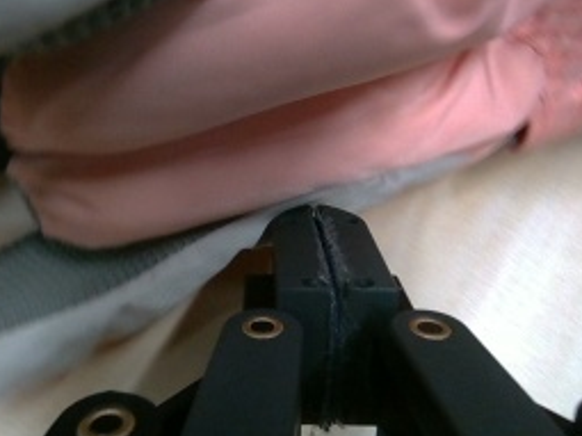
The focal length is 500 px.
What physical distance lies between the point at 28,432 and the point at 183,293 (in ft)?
0.145

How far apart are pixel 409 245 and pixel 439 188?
0.064ft

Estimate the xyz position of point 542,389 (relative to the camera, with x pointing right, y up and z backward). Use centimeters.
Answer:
(5.9, -4.0, -11.8)

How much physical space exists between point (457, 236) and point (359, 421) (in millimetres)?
68

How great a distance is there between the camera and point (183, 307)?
0.108 metres

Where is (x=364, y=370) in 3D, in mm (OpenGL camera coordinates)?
(11, -24, -78)

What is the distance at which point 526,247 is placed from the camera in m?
0.132

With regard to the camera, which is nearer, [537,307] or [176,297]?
[176,297]

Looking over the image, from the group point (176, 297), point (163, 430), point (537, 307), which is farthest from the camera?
point (537, 307)

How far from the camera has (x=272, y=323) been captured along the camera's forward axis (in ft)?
0.228

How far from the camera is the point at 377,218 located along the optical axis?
0.130 metres

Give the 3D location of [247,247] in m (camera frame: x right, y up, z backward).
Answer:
(-0.009, -0.006, -0.097)

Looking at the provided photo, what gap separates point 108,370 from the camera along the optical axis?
0.355 feet

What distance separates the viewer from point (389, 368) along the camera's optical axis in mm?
69

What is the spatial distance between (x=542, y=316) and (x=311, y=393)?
7.6cm

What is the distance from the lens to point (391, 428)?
0.072 meters

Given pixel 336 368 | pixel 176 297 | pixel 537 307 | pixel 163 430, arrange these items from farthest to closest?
pixel 537 307 → pixel 176 297 → pixel 336 368 → pixel 163 430

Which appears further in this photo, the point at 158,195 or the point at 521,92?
the point at 521,92

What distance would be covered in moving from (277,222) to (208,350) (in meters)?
0.038

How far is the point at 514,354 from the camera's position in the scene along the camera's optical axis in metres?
0.120

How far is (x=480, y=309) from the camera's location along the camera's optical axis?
0.124 metres

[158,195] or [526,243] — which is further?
[526,243]
